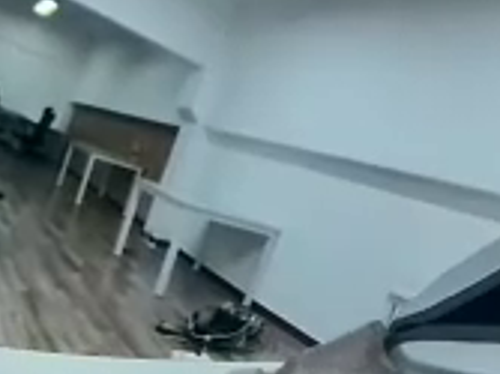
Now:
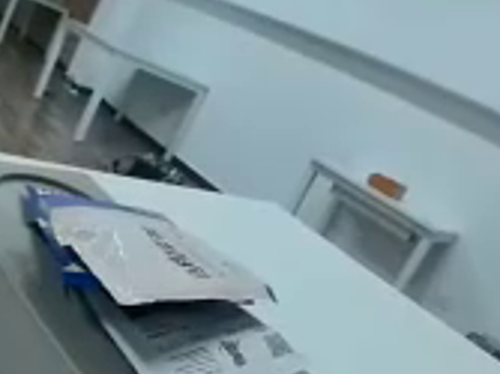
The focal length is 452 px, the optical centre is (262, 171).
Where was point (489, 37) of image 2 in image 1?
out of view
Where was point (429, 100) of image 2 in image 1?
[498, 211]
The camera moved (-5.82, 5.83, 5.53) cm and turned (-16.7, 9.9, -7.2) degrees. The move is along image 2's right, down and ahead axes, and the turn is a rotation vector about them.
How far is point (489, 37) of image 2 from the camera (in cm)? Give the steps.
Match in image 1: out of view, so can't triangulate
Depth by eye ≈ 247.0 cm
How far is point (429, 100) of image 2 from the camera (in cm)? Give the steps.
Match in image 1: (498, 211)
Lens distortion: too large to triangulate
Depth by eye ≈ 271.2 cm
